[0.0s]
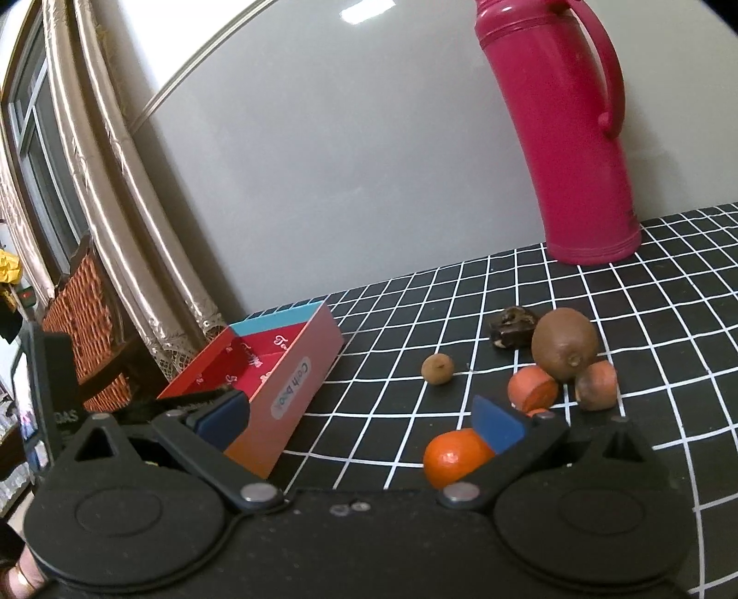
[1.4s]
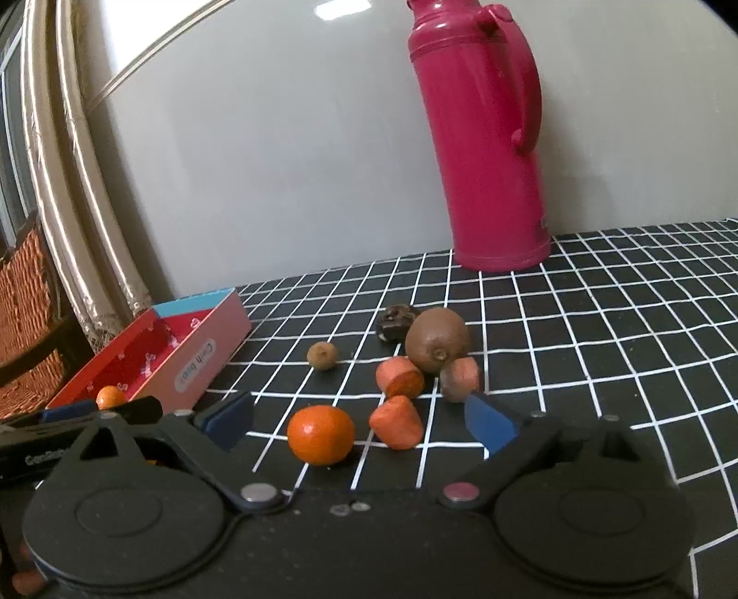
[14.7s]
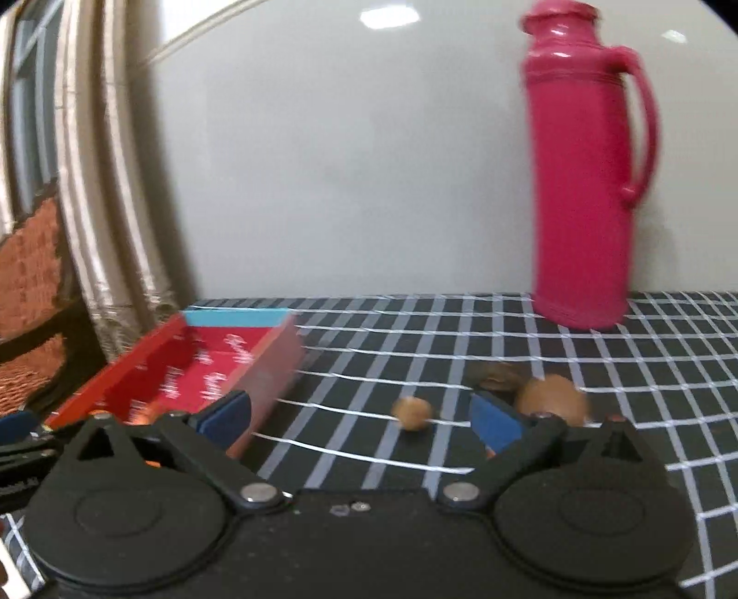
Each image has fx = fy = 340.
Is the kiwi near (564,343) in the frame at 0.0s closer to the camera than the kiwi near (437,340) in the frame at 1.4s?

yes

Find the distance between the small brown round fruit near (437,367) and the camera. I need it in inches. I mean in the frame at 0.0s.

11

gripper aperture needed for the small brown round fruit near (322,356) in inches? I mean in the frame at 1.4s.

1

